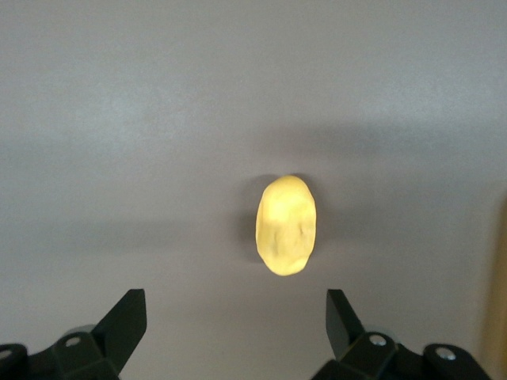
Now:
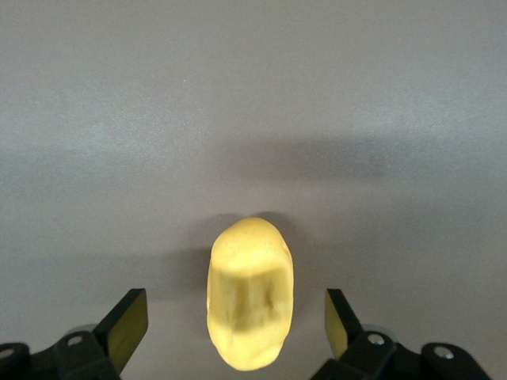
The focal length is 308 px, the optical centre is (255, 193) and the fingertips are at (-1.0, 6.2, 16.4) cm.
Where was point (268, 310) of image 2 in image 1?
[299, 235]
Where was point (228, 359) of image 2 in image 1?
[272, 266]
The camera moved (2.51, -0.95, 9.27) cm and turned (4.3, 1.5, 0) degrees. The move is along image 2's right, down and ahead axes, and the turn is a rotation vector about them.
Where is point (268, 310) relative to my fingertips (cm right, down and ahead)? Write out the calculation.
Same point in image 1: (299, 235)
Lens distortion: small
Without the rotation = (299, 235) rotated by (-4.3, -1.5, 0) degrees = (291, 259)
Parallax in y = 259 - 310 = -51 px
Pixels from centre = 259 - 193 = 66 px
Depth = (focal length · move down - pixels from centre · move ahead) / parallax = (308 · (-0.95) - 66 · 9.27) / (-51) = (-292.6 - 611.82) / (-51) = -904.42 / (-51) = 17.7 cm
Right of the camera = (x - centre x) · depth / focal length = (268 - 255) · 17.7 / 308 = 0.7 cm
Down from the camera = (y - centre y) · depth / focal length = (310 - 193) · 17.7 / 308 = 6.7 cm
From the fingertips = (right, down, depth) - fingertips = (0.7, 6.7, 17.7) - (-1.0, 6.2, 16.4) = (1.7, 0.5, 1.3) cm
Between the fingers? maybe
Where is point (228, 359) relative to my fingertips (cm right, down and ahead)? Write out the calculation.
Same point in image 1: (272, 266)
Lens distortion: small
Without the rotation = (272, 266) rotated by (-4.3, -1.5, 0) degrees = (264, 291)
Parallax in y = 291 - 359 = -68 px
Pixels from centre = 291 - 193 = 98 px
Depth = (focal length · move down - pixels from centre · move ahead) / parallax = (308 · (-0.95) - 98 · 9.27) / (-68) = (-292.6 - 908.46) / (-68) = -1201.06 / (-68) = 17.7 cm
Right of the camera = (x - centre x) · depth / focal length = (228 - 255) · 17.7 / 308 = -1.6 cm
Down from the camera = (y - centre y) · depth / focal length = (359 - 193) · 17.7 / 308 = 9.5 cm
From the fingertips = (right, down, depth) - fingertips = (-1.6, 9.5, 17.7) - (-1.0, 6.2, 16.4) = (-0.6, 3.3, 1.3) cm
Between the fingers? no
